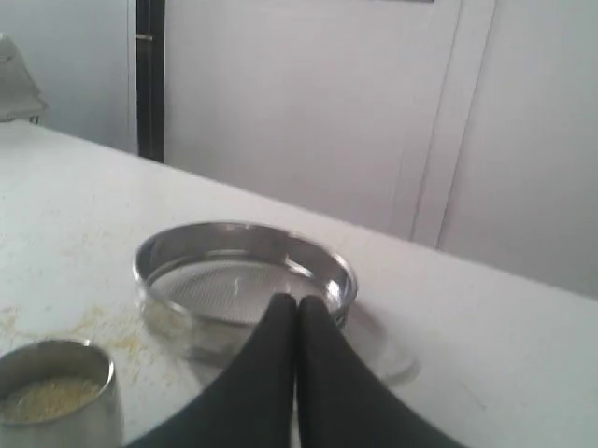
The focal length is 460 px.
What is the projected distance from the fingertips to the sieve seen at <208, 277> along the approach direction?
34.4cm from the fingertips.
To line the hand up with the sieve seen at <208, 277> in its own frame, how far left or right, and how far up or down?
Shift 9.3cm to the left and 17.9cm down.
